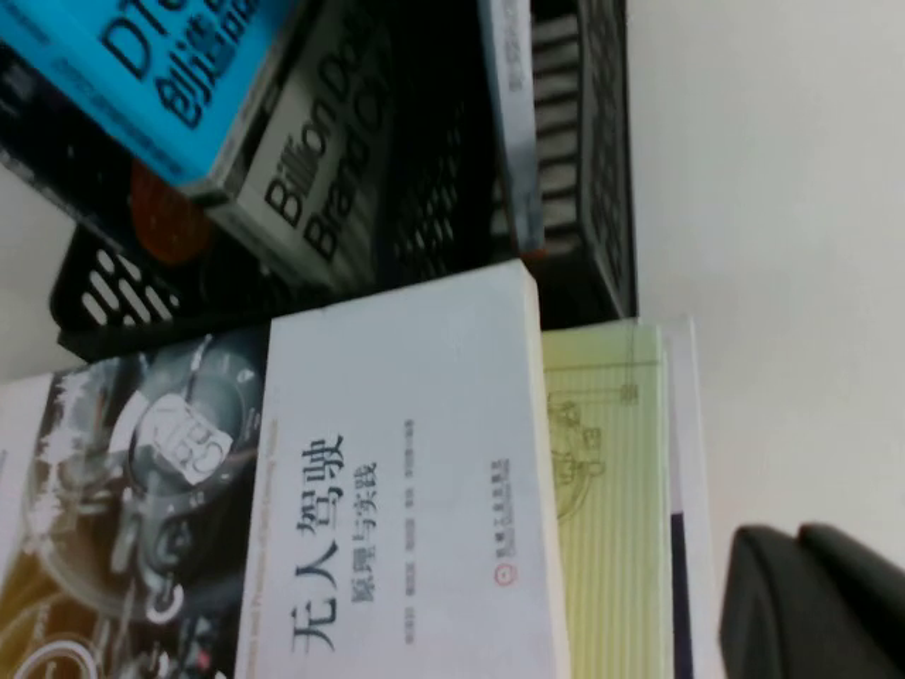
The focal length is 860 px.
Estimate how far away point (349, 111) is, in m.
0.421
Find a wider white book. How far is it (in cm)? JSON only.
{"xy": [313, 494], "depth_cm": 29.4}
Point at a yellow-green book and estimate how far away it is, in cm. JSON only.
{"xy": [604, 371], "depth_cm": 29.3}
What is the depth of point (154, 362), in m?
0.359
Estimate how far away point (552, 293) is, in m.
0.319
